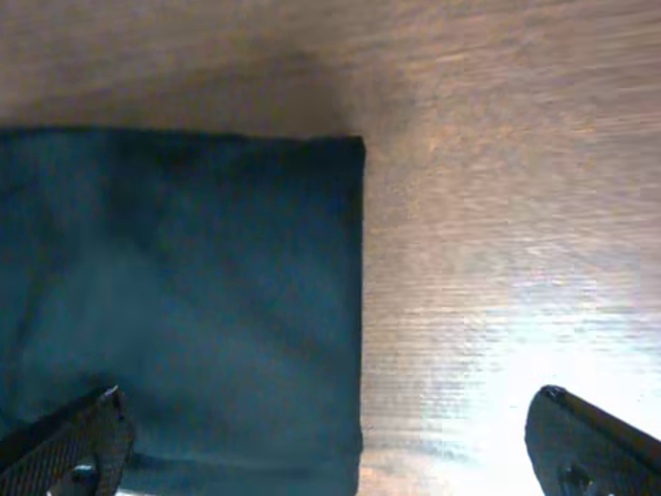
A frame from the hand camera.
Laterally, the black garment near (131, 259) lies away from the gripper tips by 8.8 centimeters left.
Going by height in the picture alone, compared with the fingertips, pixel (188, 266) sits higher.
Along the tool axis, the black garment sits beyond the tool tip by 10.6 centimeters.
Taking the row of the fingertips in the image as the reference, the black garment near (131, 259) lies above it.
